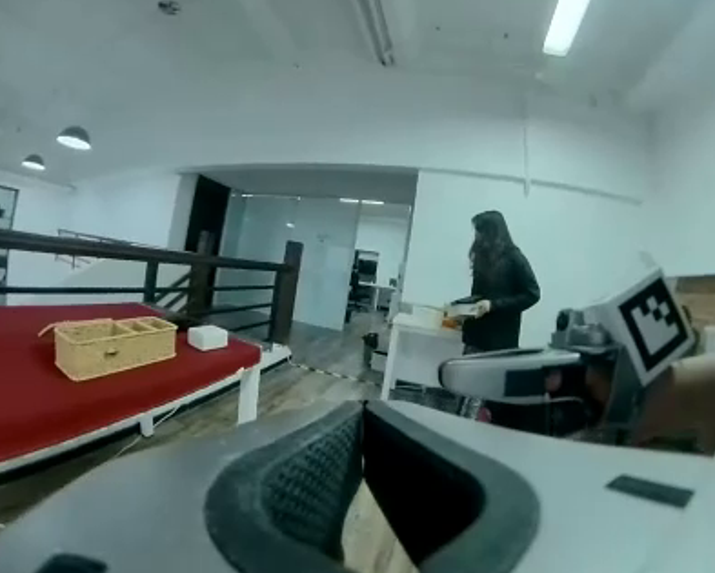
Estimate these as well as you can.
Question: Depth check: which is nearer the camera, the container at column 113, row 344 or the person at column 499, row 286?
Answer: the container

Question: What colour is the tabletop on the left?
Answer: Dark red

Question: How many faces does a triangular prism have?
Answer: Five

Question: Pick the nearer of point column 446, row 186 and point column 297, row 317.
Answer: point column 446, row 186

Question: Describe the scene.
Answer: A robot gripper with dark fingers is in the foreground of a bright, white-walled indoor space. On the left, a woven basket and a small white box sit on a red-topped table beside a dark railing. A person with long dark hair stands at a white table on the right, with a glass-walled room behind.

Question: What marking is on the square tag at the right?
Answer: A black-and-white blocky, pixel-like pattern

